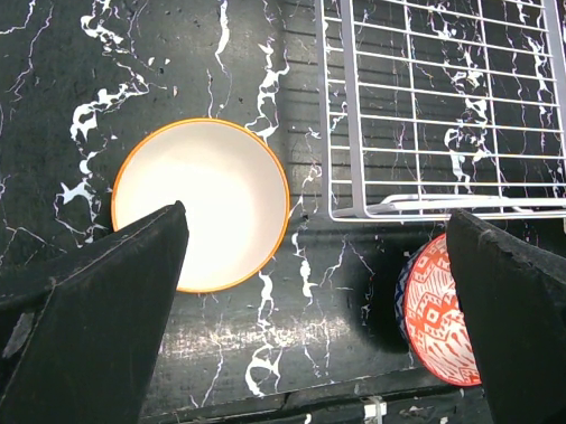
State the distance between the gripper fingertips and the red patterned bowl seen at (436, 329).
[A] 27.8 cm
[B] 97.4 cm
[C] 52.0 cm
A
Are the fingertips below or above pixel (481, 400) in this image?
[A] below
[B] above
B
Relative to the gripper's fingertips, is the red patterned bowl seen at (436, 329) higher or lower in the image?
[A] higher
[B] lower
B
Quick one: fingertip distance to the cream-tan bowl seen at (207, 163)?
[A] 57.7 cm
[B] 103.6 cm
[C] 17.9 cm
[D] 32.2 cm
C
